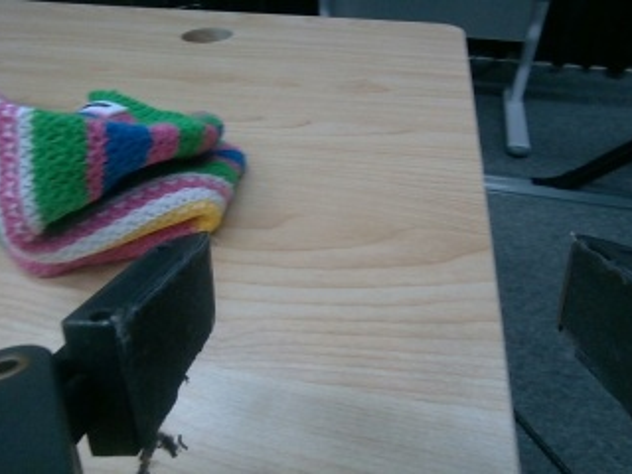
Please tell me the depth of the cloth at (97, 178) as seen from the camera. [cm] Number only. 15.3
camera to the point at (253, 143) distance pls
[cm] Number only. 26.5
